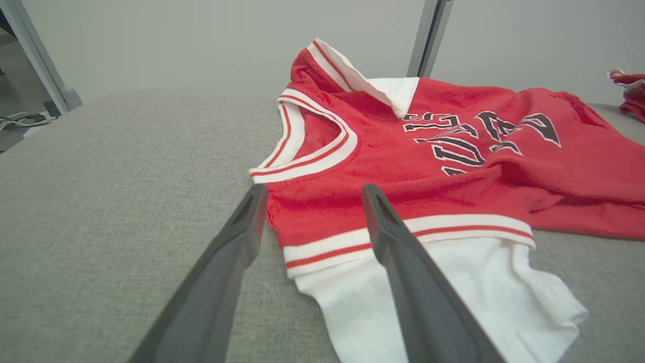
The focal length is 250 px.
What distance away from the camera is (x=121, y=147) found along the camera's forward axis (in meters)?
0.23

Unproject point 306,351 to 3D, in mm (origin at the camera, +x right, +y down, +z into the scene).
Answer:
(-9, 87, 119)

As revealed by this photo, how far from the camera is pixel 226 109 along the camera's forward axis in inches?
12.00

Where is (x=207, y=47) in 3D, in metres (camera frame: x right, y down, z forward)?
(-0.290, -0.319, 0.600)

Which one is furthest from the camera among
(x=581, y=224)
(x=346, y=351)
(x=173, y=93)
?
(x=173, y=93)

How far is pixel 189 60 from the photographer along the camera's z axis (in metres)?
0.62

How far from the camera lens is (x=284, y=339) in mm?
123

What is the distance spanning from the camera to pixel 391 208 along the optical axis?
0.09 m

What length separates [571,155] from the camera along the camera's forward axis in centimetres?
22.1

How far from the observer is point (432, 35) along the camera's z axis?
0.60 m

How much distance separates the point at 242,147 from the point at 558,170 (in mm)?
270

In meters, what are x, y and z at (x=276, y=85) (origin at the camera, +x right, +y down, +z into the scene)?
(-0.127, -0.241, 0.662)

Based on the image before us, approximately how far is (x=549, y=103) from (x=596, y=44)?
0.60m

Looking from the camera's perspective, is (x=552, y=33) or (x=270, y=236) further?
(x=552, y=33)

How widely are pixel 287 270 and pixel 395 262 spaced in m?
0.09

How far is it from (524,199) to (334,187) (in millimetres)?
135

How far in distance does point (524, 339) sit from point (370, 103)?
0.767 feet

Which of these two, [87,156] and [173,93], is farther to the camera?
[173,93]

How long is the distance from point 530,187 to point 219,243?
215 mm

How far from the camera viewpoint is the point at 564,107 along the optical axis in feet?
0.89

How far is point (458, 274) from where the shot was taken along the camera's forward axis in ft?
0.47

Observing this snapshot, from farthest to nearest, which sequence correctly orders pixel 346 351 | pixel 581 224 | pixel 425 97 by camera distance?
pixel 425 97 > pixel 581 224 > pixel 346 351

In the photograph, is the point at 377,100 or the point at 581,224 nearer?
the point at 581,224
